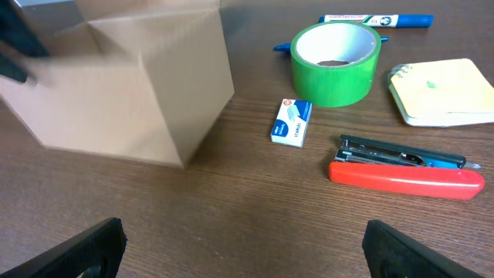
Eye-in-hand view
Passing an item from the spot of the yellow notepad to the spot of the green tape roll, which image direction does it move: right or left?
left
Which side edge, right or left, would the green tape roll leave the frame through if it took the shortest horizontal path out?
right
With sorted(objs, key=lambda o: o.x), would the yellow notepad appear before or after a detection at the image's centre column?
after
